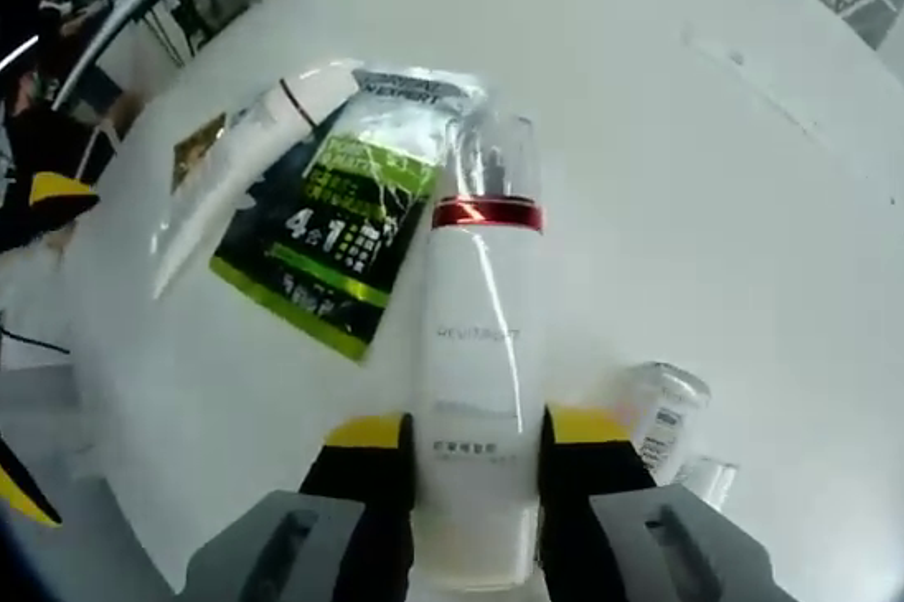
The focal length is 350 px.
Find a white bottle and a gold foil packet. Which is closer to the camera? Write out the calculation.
White bottle: at (479, 406), depth: about 9.2 cm
Gold foil packet: at (200, 145), depth: about 19.5 cm
Depths: 9.2 < 19.5
Closer: white bottle
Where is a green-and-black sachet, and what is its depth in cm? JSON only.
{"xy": [345, 233], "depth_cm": 15.7}
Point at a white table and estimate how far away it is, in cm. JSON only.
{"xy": [749, 159], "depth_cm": 15.4}
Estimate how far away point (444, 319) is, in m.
0.10
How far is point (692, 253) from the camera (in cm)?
14.0
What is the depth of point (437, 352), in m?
0.10
